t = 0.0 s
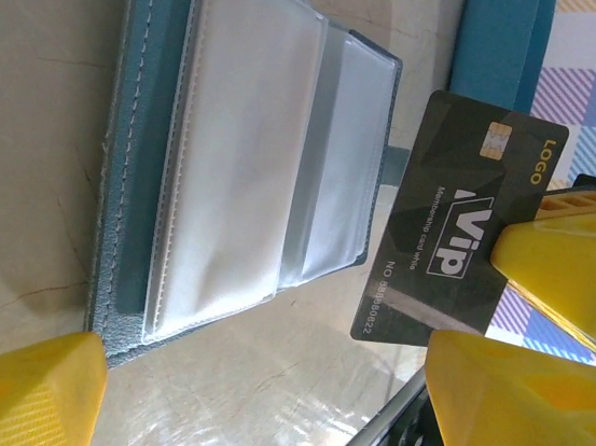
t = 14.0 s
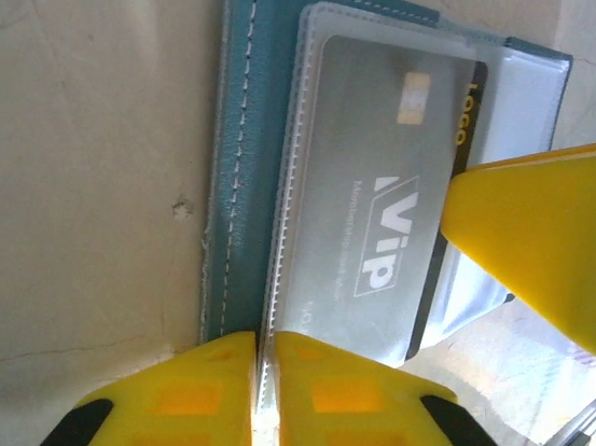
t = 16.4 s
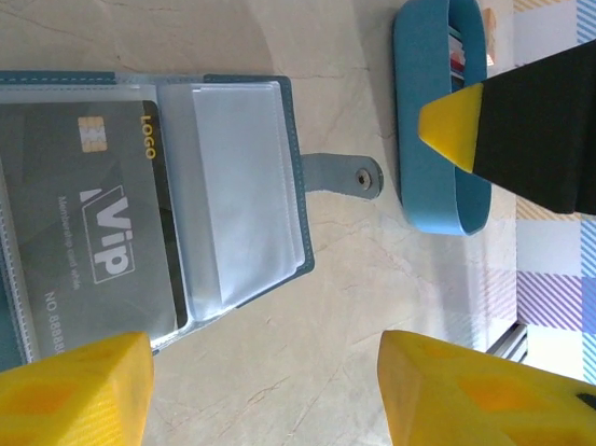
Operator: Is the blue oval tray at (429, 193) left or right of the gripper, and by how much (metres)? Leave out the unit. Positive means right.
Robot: +0.122
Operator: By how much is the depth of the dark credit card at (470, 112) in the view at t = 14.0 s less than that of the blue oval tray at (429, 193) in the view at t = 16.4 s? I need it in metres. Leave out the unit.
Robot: 0.196
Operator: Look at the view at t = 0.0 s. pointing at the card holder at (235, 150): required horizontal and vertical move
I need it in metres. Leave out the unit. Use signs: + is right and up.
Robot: (-0.008, +0.033)
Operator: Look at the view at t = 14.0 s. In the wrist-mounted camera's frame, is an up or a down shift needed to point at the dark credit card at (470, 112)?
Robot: up
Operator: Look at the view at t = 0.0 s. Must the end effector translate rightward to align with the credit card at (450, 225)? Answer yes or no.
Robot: Yes.
